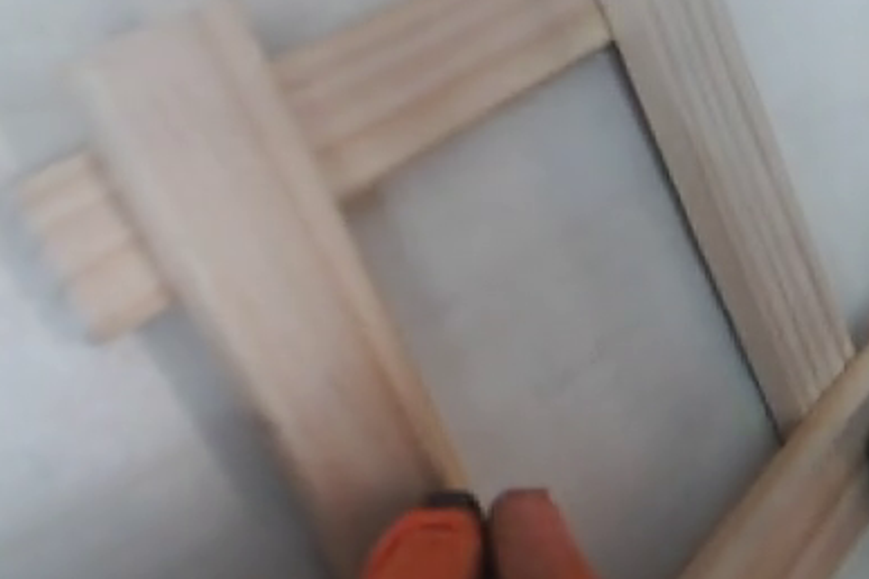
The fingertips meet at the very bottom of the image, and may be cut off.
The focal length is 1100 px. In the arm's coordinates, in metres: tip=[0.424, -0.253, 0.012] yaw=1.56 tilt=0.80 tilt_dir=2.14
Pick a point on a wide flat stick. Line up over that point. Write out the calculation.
Wide flat stick: pixel (245, 239)
Where the gripper would land: (387, 545)
Error right in the picture ≈ -0.025 m
Error up in the picture ≈ 0.035 m
Picture right, in the arm's axes = (cos(yaw), sin(yaw)) = (cos(1.56), sin(1.56)) = (0.011, 1.000)
Picture up, in the arm's axes = (-sin(yaw), cos(yaw)) = (-1.000, 0.011)
Move = error right × picture right + error up × picture up = -0.025 × (0.011, 1.000) + 0.035 × (-1.000, 0.011) = (-0.035, -0.025) m
Goal = tip + move = (0.424, -0.253) + (-0.035, -0.025) = (0.389, -0.278) m
Length of the move = √((-0.035)² + (-0.025)²) = 0.043 m
Already lined up (within 0.02 m)? 0.043 ≥ 0.02, so no
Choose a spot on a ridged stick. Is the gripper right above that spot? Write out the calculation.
Ridged stick: pixel (416, 46)
Where the gripper would land: (387, 545)
Error right in the picture ≈ -0.002 m
Error up in the picture ≈ 0.059 m
Picture right, in the arm's axes = (cos(yaw), sin(yaw)) = (cos(1.56), sin(1.56)) = (0.011, 1.000)
Picture up, in the arm's axes = (-sin(yaw), cos(yaw)) = (-1.000, 0.011)
Move = error right × picture right + error up × picture up = -0.002 × (0.011, 1.000) + 0.059 × (-1.000, 0.011) = (-0.059, -0.001) m
Goal = tip + move = (0.424, -0.253) + (-0.059, -0.001) = (0.365, -0.254) m
Length of the move = √((-0.059)² + (-0.001)²) = 0.059 m
Lined up (within 0.02 m)? 0.059 ≥ 0.02, so no
